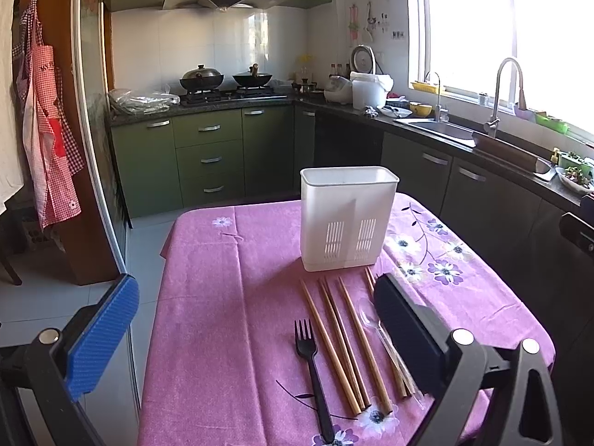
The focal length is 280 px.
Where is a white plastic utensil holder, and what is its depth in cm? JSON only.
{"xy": [348, 216], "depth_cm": 40.0}
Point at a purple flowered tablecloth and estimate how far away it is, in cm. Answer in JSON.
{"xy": [222, 312], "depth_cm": 37.8}
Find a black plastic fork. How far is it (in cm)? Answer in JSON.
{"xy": [311, 376], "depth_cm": 27.7}
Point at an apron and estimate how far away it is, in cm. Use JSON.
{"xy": [49, 145], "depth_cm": 93.4}
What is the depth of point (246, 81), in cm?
202.4
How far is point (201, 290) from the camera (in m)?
0.419
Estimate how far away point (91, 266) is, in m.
1.323
